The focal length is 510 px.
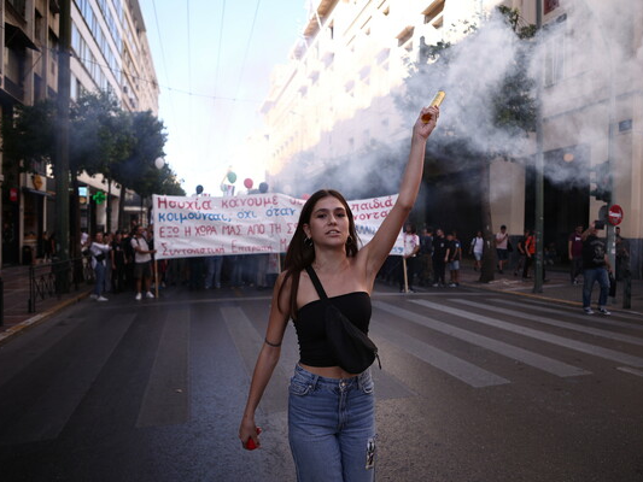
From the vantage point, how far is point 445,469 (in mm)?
2869

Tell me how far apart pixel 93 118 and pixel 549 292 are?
12157 millimetres

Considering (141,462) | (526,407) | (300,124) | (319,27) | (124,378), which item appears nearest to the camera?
(141,462)

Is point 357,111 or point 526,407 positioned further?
point 357,111

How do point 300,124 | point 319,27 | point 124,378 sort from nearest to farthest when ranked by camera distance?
1. point 124,378
2. point 319,27
3. point 300,124

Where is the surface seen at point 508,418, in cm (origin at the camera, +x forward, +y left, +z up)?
(363, -134, -128)

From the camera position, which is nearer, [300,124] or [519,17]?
[519,17]

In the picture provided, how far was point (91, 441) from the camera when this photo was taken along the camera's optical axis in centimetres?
336

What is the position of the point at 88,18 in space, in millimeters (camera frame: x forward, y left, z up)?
(27559, 12568, 12018)

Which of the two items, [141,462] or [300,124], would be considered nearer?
[141,462]

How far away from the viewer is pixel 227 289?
39.8ft

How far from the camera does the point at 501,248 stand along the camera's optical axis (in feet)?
53.9

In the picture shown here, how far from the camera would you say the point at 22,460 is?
311cm

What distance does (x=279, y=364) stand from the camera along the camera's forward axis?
5.19m

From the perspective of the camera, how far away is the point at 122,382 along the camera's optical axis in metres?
4.68

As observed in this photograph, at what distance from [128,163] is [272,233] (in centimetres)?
902

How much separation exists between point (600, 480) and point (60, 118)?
1182cm

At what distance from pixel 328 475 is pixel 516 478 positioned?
60.8 inches

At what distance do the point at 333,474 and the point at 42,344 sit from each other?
5.99 meters

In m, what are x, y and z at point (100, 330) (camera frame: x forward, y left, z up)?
(7.21, 3.12, -1.27)

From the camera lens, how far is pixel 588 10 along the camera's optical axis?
8887 mm

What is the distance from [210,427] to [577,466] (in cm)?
234

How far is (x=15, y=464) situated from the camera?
306cm
